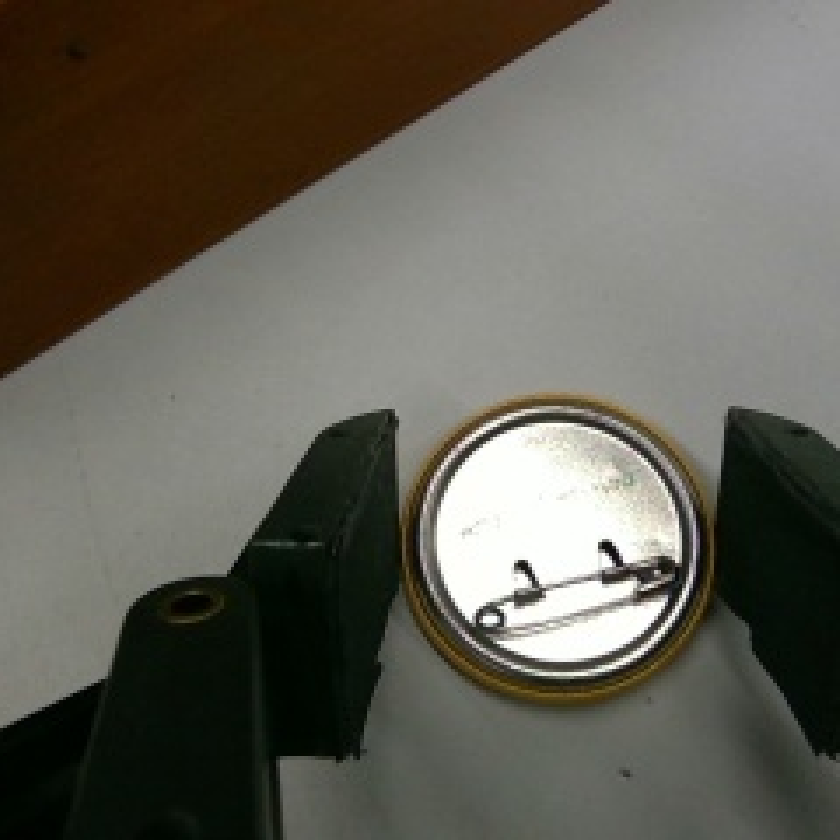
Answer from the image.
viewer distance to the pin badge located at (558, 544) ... 9.3 centimeters
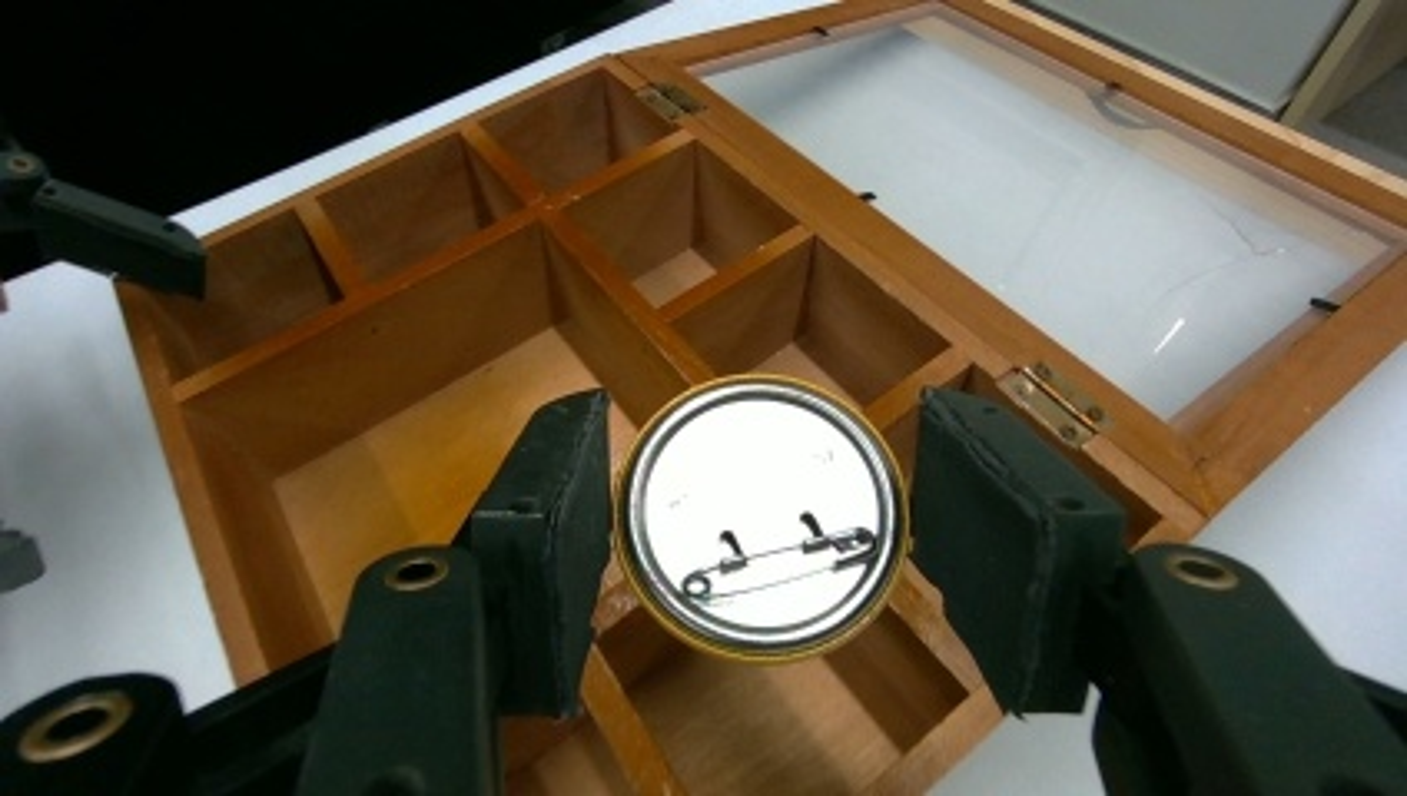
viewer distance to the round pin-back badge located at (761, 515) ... 9.0 centimeters
